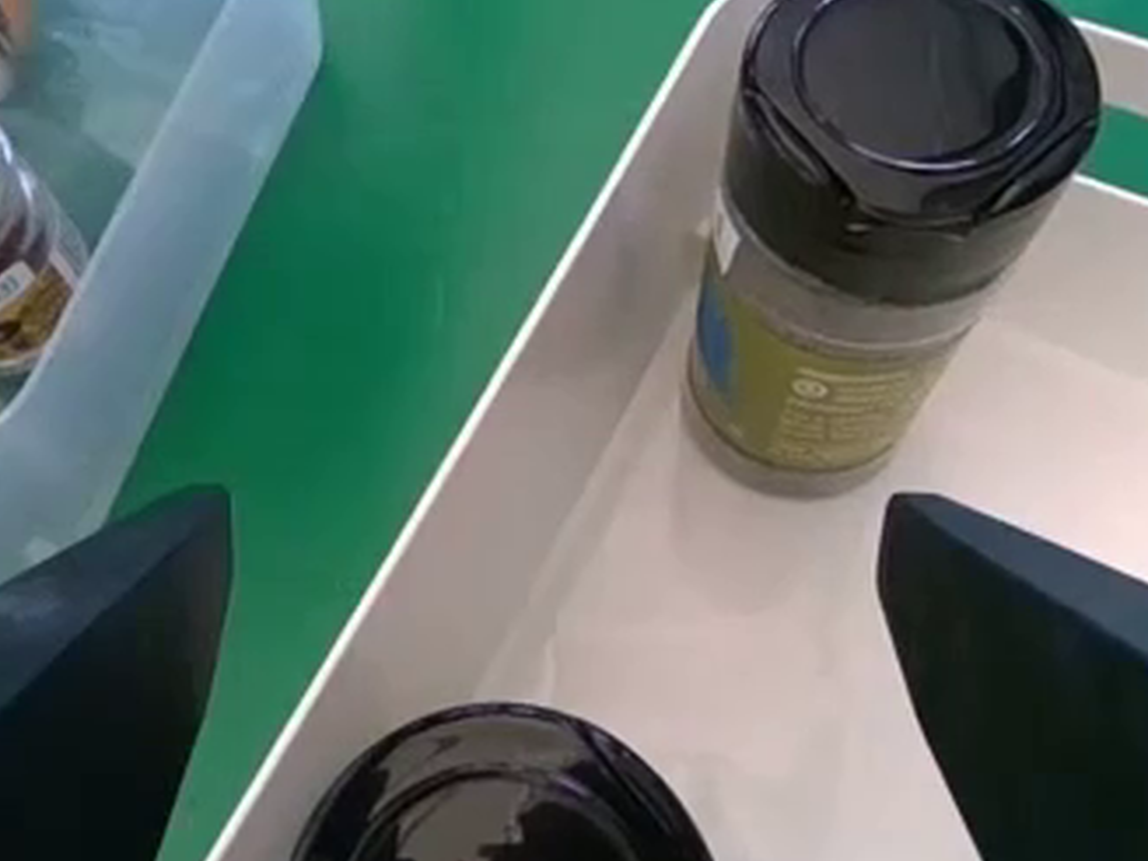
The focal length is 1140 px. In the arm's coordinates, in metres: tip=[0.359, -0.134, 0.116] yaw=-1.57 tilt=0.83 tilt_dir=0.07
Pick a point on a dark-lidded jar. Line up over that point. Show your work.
Dark-lidded jar: at (502, 827)
Going straight down, the gripper lands at: (534, 745)
Error right in the image ≈ -0.004 m
Error up in the image ≈ -0.024 m
Image right, in the arm's axes = (cos(yaw), sin(yaw)) = (cos(-1.57), sin(-1.57)) = (0.001, -1.000)
Image up, in the arm's axes = (-sin(yaw), cos(yaw)) = (1.000, 0.001)
Move = error right * image right + error up * image up = -0.004 * (0.001, -1.000) + (-0.024) * (1.000, 0.001) = (-0.024, 0.004) m
Target = tip + move = (0.359, -0.134) + (-0.024, 0.004) = (0.335, -0.130) m
Distance to move = sqrt((-0.024)^2 + 0.004^2) = 0.024 m
Lined up already (within 0.02 m)? 0.024 >= 0.02, so no
